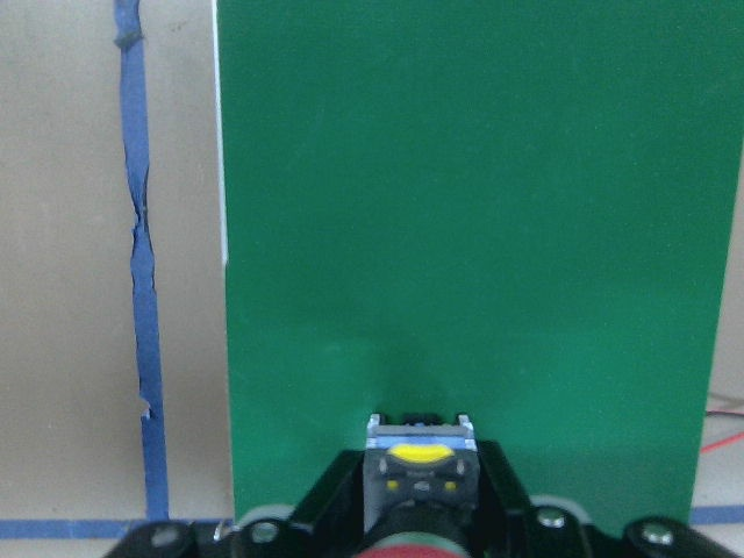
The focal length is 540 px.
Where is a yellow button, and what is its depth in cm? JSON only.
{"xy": [435, 452], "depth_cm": 13.7}
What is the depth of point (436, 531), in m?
0.12
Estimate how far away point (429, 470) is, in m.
0.13
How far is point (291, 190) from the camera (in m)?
0.15
